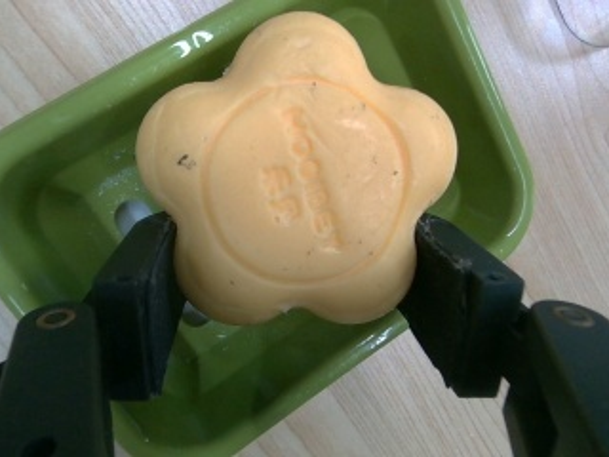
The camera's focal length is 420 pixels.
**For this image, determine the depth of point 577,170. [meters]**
0.170m

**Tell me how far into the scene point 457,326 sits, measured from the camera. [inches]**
2.9in

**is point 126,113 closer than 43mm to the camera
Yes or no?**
no

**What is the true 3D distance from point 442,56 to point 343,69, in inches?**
2.1in

